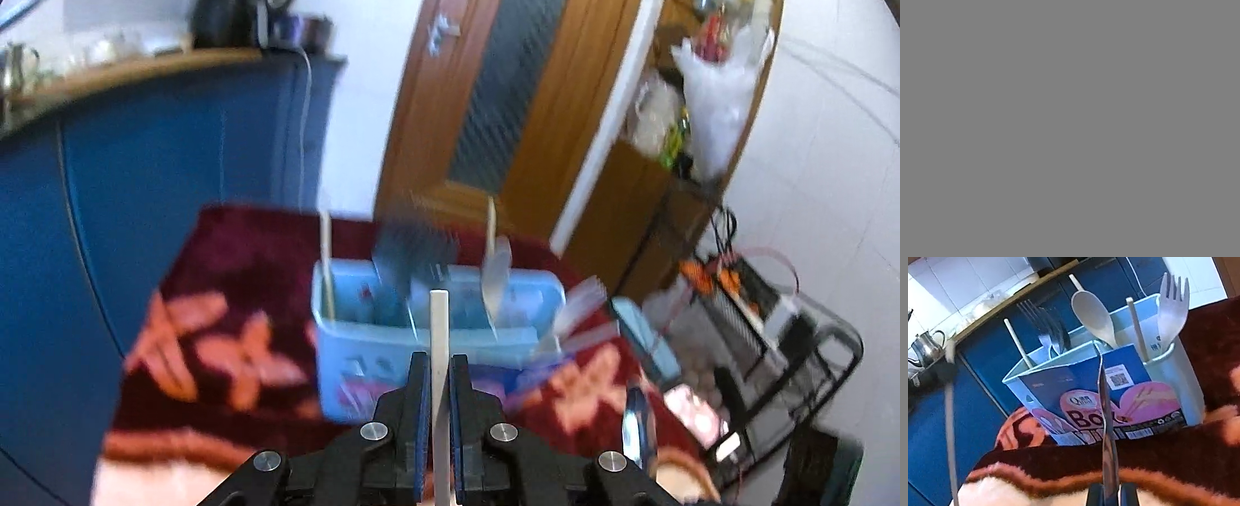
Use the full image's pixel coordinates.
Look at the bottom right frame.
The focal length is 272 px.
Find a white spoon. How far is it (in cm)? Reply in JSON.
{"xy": [1092, 318], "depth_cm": 25.0}
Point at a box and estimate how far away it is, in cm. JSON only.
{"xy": [1175, 379], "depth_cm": 22.5}
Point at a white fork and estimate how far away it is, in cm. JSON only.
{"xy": [1173, 309], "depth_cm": 20.6}
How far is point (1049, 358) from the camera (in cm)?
32.1
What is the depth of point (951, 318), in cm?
107.8
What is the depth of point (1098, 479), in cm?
25.0
